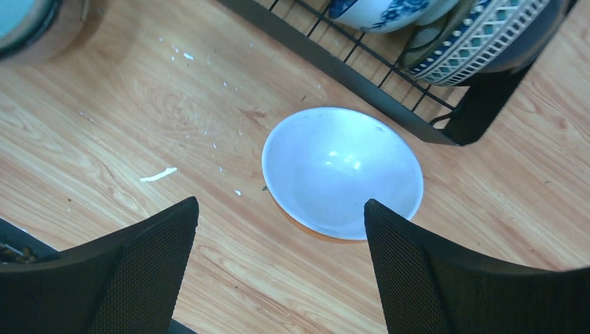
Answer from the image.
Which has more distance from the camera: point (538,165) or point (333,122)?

Point (538,165).

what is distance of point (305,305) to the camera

29.1 cm.

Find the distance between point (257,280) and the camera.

28.4 cm.

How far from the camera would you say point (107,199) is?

26.6 cm.

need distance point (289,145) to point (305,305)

16.3 cm.

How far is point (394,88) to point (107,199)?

27.7 cm.

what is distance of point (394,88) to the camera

27.1 cm.

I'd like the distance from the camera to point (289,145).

23.7 cm.

